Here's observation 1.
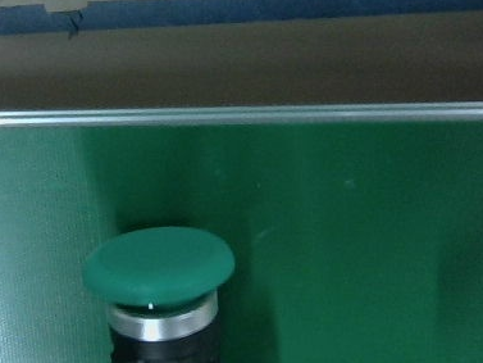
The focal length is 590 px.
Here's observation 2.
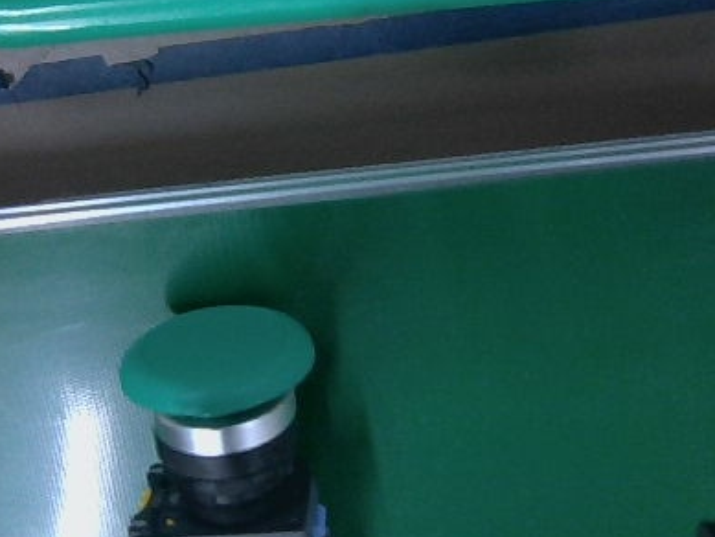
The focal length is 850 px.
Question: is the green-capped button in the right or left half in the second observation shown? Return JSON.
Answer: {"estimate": "left"}

